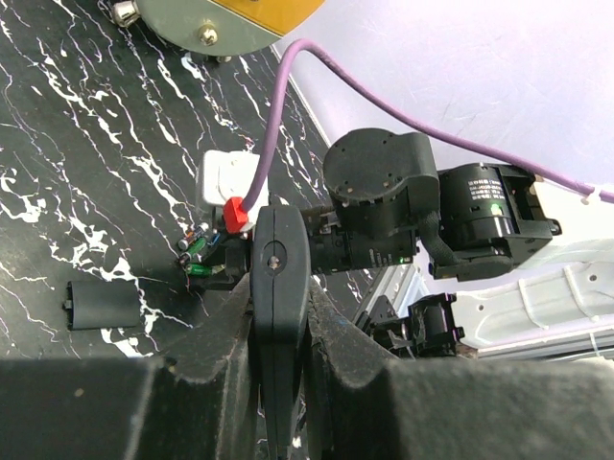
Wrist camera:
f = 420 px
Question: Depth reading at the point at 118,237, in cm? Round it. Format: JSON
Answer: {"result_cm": 36}

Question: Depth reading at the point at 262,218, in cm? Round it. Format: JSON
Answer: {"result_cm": 10}

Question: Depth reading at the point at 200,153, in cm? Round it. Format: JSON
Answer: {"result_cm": 49}

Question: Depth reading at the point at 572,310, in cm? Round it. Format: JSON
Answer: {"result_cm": 45}

